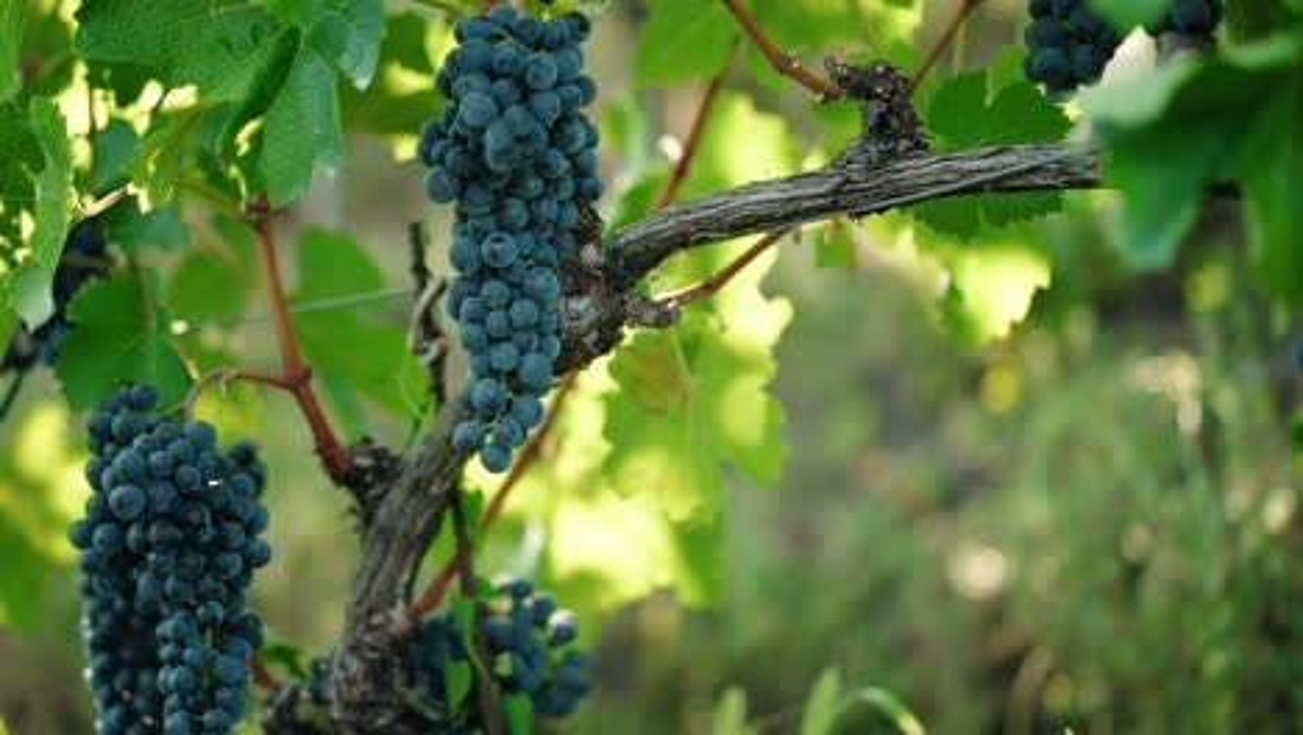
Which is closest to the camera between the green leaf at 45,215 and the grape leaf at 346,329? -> green leaf
